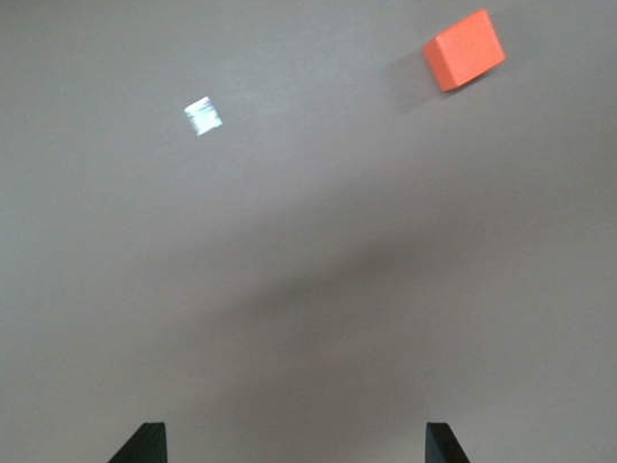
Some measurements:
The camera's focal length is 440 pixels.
Operator: Which side would I find the orange-red cube at (466, 49) on relative to my fingers, left or right?
Robot: right
Operator: Looking down the gripper's axis, how far ahead of the tips is the orange-red cube at (466, 49)? A rough figure will do. Don't use digits.
Robot: twenty-six centimetres
Operator: The orange-red cube at (466, 49): how far above or below the gripper axis, as the wrist camera sees it? A rough figure will do. Don't use digits.
Robot: up: twenty-four centimetres
